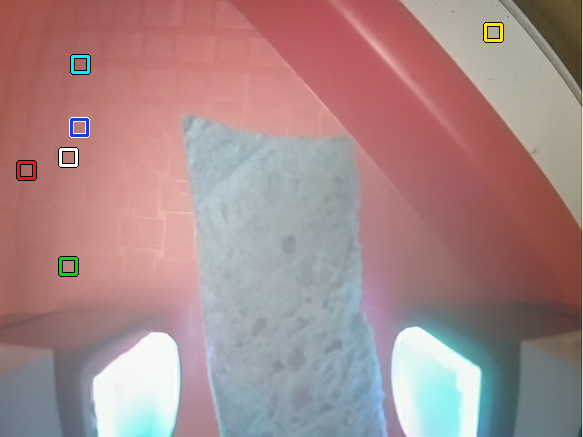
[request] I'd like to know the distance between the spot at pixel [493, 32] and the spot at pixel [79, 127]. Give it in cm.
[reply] Roughly 9.9 cm.
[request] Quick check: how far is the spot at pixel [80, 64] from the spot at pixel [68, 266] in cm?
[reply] Roughly 4.8 cm.
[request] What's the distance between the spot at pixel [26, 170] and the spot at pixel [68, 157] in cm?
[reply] Roughly 1.1 cm.
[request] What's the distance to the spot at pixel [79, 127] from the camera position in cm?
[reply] Roughly 6.7 cm.
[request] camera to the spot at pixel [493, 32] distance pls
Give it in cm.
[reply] Roughly 6.4 cm.
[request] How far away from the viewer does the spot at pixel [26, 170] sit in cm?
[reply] Roughly 6.6 cm.
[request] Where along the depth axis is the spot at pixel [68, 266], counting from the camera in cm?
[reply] Roughly 6.6 cm.
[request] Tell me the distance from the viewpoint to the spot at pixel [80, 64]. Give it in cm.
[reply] Roughly 6.8 cm.
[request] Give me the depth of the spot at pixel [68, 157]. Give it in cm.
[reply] Roughly 6.7 cm.
